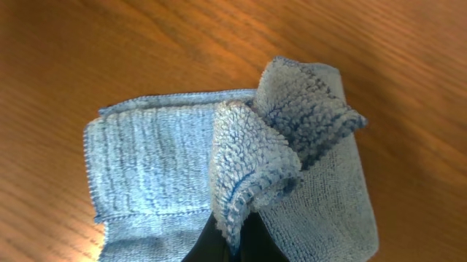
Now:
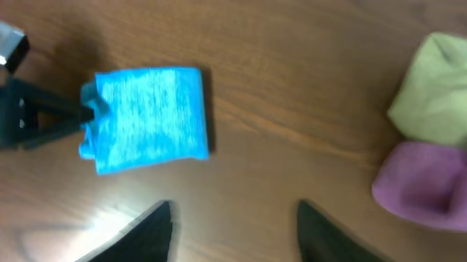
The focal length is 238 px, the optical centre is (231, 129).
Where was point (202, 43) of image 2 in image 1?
[414, 42]
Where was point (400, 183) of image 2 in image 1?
out of view
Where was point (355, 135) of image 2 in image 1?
out of view
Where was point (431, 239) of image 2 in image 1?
out of view
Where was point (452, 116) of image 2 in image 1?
out of view
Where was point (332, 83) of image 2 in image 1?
out of view
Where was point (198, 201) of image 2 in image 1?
out of view
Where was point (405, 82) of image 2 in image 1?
out of view
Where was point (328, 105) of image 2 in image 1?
out of view
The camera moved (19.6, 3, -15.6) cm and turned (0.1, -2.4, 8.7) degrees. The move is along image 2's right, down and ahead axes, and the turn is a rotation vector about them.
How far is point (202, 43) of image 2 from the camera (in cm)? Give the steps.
Match in image 1: (414, 42)
Lens distortion: small
Without the rotation = (414, 42) rotated by (-0.1, 2.4, -8.7) degrees = (414, 11)
Shift in x = 414 − 202 = 212 px
Pixels from centre = 414 − 231 = 183 px
Depth = (focal length × move right − pixels from centre × move ahead) / shift = (238 × 19.6 − 183 × (-15.6)) / 212 = (4664.8 − (-2854.8)) / 212 = 7519.6 / 212 = 35.5 cm
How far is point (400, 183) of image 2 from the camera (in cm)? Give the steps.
Match in image 1: out of view, so can't triangulate
Estimated depth ≈ 30.0 cm
